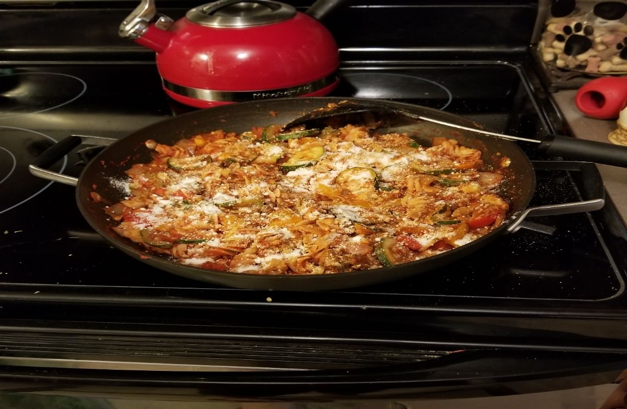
- how much further back is the spot at (16, 80) compared to the red lentil pasta located at (309, 200)
In millimetres, please. Answer in a sentence.
- I'd say 242 mm.
- From where this photo was taken, how far away is the frying pan handle located at (572, 207)? In millimetres, please. Answer in a sentence.
- The camera is 492 mm from the frying pan handle located at (572, 207).
- distance from camera to the green zucchini piece located at (431, 170)? In millimetres, please. Tell me briefly.
- Close to 612 mm.
- Distance from the spot at (317, 238) to the frying pan handle located at (572, 207)? In millimetres, please. Answer in a sentence.
- It comes to 178 mm.
- What is the depth value of the spot at (317, 238)? In millimetres, please. Tell me briefly.
- About 533 mm from the camera.
- From where this photo was taken, how far away is the spot at (195, 222)? In millimetres, please. Answer in a sentence.
- I'd say 560 mm.
- distance from camera to the spot at (1, 183)? In millimetres, please. Tell me briefly.
- About 622 mm from the camera.
